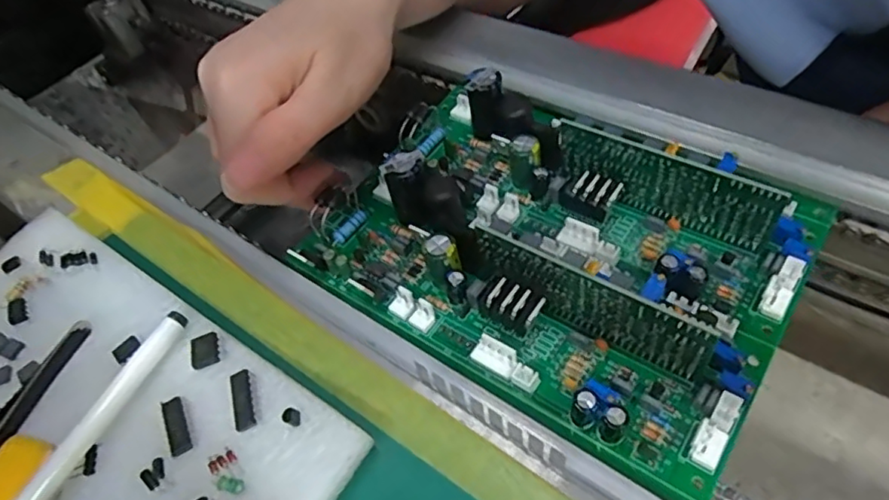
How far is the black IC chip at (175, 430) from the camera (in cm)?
18.4
